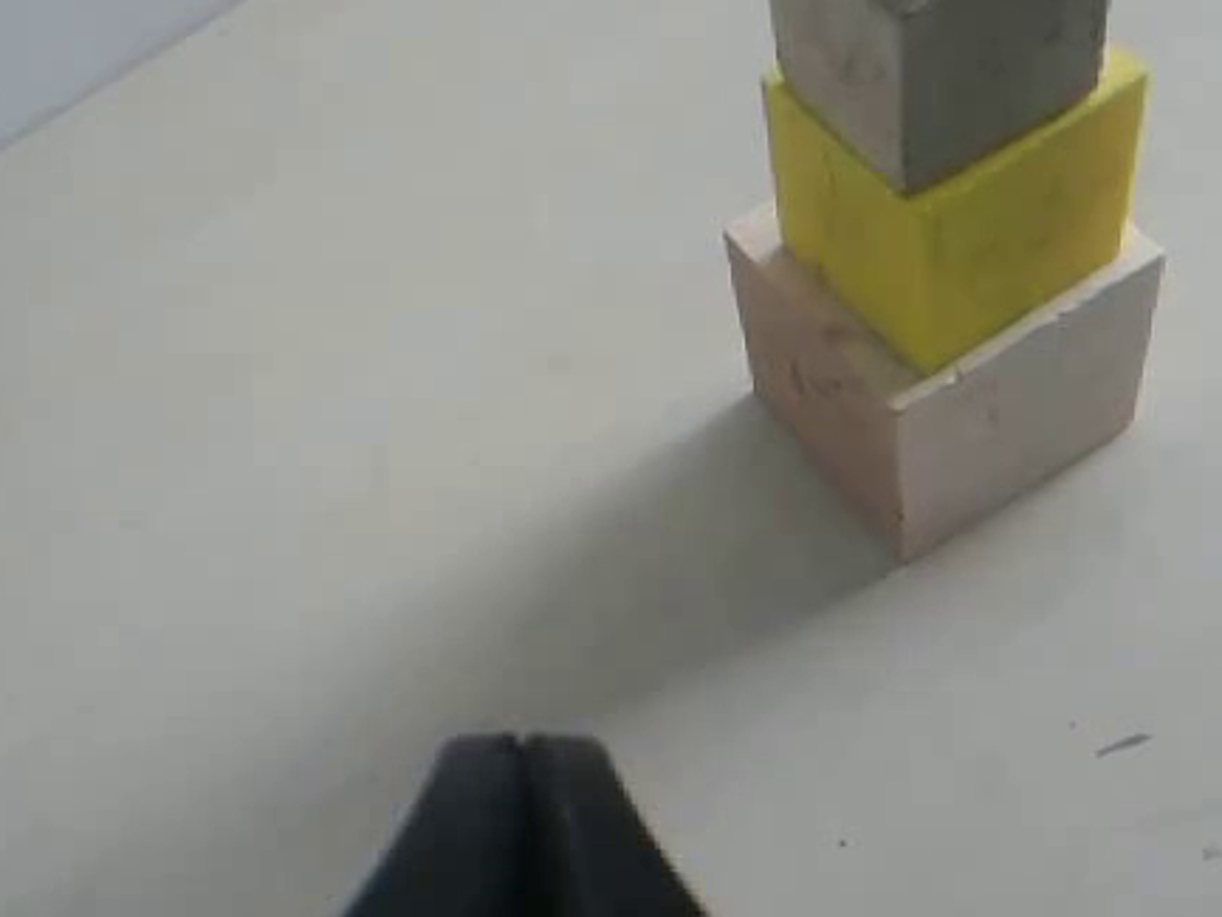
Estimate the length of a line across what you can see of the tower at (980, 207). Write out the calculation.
Actual size ≈ 8.7 cm
Edge pixels: (766, 207), (1127, 207)
Size in the image = 1127 − 766 = 361 px
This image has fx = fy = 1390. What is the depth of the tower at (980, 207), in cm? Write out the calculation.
Distance = focal length × actual size ÷ size in the image = 1390 × 8.7 ÷ 361 = 33.5 cm
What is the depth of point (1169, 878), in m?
0.344
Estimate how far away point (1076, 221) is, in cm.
32.8
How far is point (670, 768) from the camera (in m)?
0.392
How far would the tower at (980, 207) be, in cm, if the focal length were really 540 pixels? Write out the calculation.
Distance = focal length × actual size ÷ size in the image = 540 × 8.7 ÷ 361 = 13.0 cm
